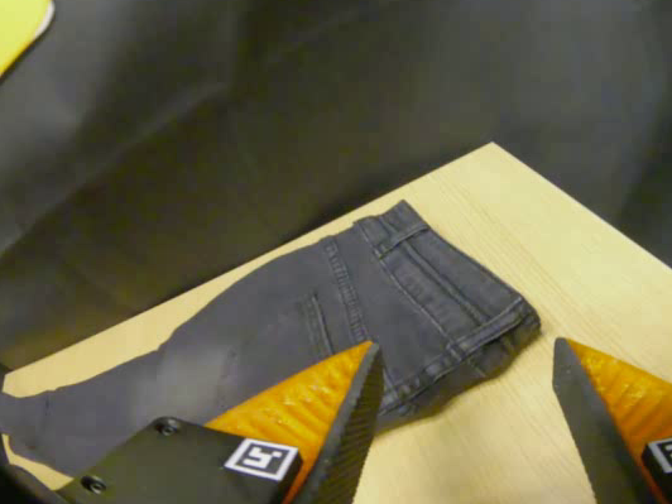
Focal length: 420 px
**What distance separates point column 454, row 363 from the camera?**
19.2cm

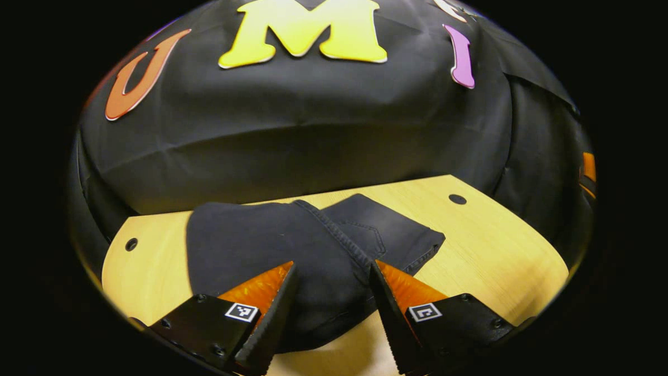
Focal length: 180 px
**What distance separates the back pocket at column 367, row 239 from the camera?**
24.4cm

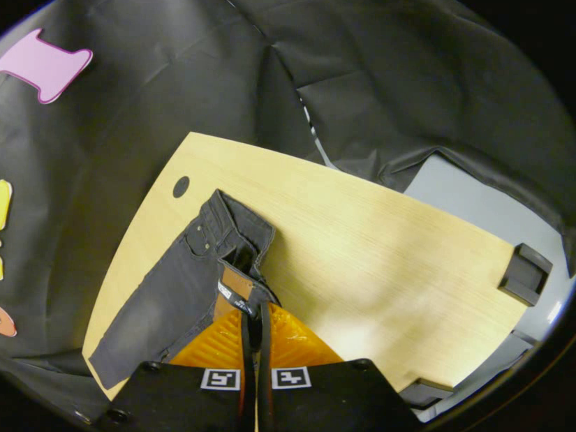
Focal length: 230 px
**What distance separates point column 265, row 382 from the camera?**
6.3cm

